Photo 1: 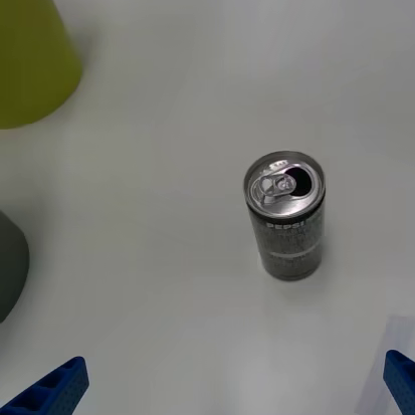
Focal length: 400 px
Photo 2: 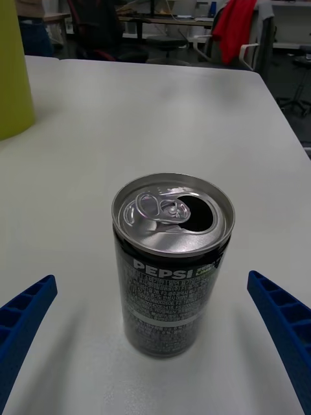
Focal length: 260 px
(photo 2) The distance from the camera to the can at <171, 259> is 0.09m.
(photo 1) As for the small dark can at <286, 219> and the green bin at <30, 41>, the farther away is the green bin.
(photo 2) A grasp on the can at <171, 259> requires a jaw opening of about 0.05m.
